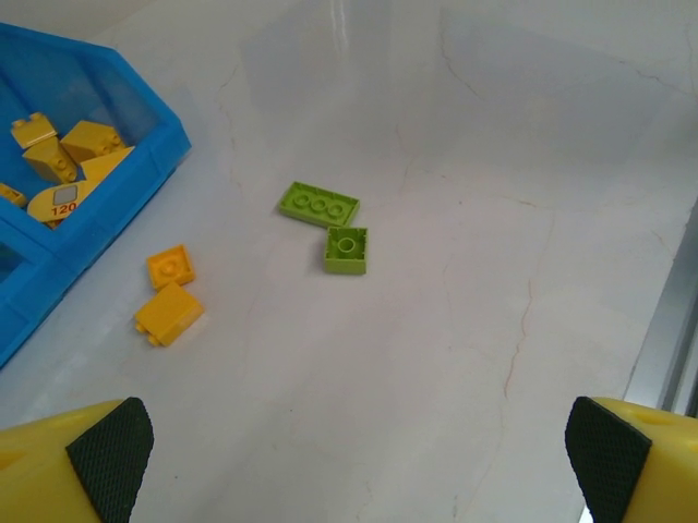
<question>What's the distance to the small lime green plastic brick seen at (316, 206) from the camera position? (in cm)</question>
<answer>About 37.1 cm.</answer>
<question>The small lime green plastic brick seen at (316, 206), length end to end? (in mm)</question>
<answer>About 65 mm.</answer>
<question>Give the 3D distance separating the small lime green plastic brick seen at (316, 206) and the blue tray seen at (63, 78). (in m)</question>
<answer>About 0.252 m.</answer>
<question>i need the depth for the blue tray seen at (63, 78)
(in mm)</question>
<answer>About 375 mm.</answer>
